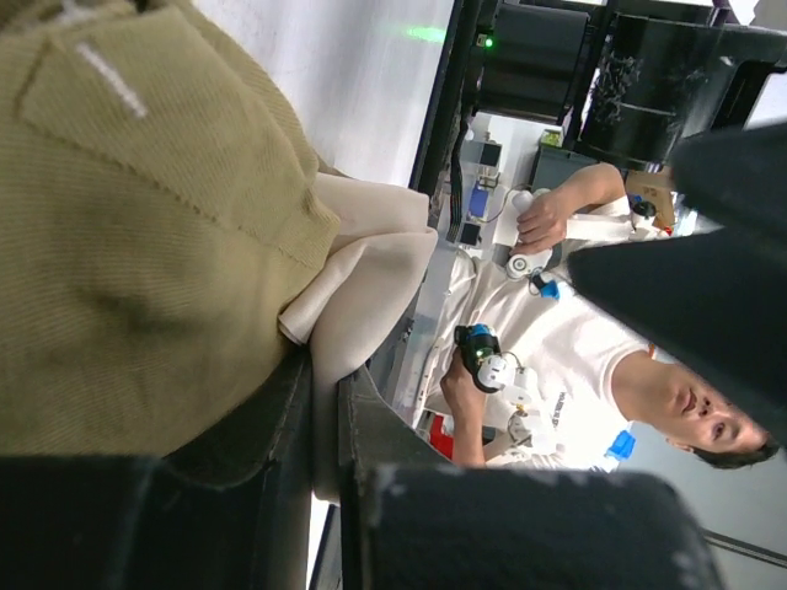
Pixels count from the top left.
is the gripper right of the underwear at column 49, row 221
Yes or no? yes
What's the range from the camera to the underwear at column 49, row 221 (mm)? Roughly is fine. The distance between the camera and the underwear at column 49, row 221 comes out to 55 millimetres.
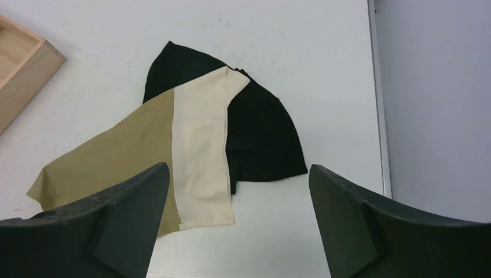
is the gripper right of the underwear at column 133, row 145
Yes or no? yes
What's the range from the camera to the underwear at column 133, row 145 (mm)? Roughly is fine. The distance between the camera and the underwear at column 133, row 145 comes out to 340 millimetres.
